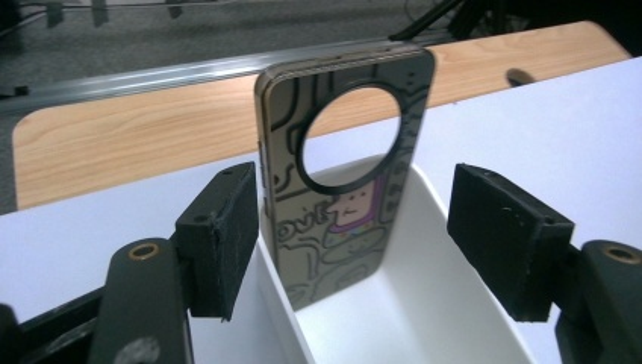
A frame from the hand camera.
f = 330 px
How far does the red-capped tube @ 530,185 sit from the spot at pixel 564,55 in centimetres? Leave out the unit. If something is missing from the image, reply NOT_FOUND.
NOT_FOUND
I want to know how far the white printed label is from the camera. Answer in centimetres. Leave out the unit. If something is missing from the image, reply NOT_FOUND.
NOT_FOUND
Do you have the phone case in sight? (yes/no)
Yes
